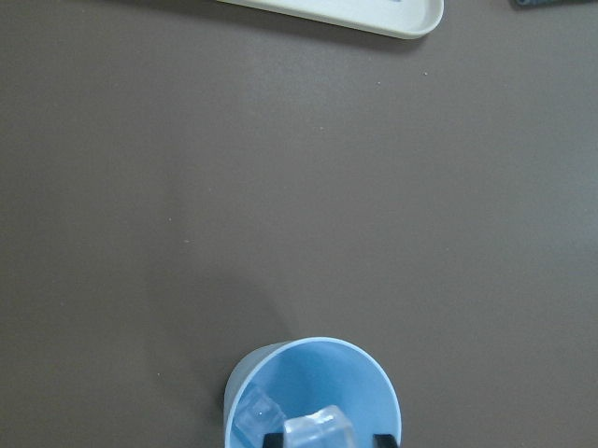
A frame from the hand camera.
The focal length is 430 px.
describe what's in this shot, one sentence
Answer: A wrist-camera view of a dark grey-brown surface with a round white container holding clear pieces near the bottom, part of a white tray at the top, and a dark object in the top right corner.
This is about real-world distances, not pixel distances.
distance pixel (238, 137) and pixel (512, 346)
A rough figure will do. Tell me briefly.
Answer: The straight-line distance between pixel (238, 137) and pixel (512, 346) is 0.24 metres.
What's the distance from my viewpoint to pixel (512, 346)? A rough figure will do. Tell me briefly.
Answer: Pixel (512, 346) is at a depth of 0.31 metres.
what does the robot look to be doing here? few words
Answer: Moving a clear block into or out of a container
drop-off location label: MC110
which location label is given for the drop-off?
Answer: The drop-off location label is MC110.
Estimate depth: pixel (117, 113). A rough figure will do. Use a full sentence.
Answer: The estimated depth of pixel (117, 113) from the camera is 0.26 metres.
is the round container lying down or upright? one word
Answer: Upright
